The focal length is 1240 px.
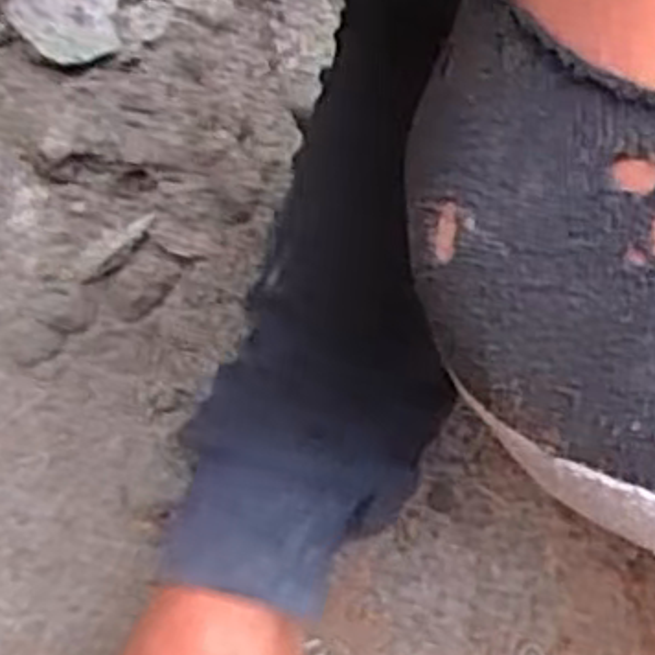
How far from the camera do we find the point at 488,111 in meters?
0.184

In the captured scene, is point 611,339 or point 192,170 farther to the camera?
point 192,170

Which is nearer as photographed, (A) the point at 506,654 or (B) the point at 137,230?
(A) the point at 506,654

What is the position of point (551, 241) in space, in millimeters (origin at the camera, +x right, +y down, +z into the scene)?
(32, -12, 174)

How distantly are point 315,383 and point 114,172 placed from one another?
200mm

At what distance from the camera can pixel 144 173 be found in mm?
569

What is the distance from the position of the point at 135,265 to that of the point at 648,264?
1.348 ft

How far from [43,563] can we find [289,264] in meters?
0.199

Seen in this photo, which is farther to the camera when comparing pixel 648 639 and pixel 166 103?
pixel 166 103

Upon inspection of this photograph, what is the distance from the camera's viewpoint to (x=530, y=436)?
0.646ft

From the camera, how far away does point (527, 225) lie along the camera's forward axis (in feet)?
0.581

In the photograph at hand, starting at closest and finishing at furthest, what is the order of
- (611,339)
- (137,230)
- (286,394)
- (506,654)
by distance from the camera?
(611,339)
(286,394)
(506,654)
(137,230)

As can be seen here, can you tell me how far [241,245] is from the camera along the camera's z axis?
0.557 meters

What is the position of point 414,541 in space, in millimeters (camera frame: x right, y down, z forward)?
(36, 88, 520)

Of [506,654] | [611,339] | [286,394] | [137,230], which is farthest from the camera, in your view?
[137,230]

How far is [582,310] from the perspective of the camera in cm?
17.3

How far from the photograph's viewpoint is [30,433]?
0.547 meters

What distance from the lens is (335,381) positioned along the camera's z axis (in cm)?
41.7

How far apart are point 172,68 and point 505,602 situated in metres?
0.275

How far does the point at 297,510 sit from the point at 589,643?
16.8 centimetres

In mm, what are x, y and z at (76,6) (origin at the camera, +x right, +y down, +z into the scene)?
(-115, -147, 568)

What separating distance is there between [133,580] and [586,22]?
41.6cm

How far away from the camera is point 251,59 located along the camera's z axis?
1.870 feet
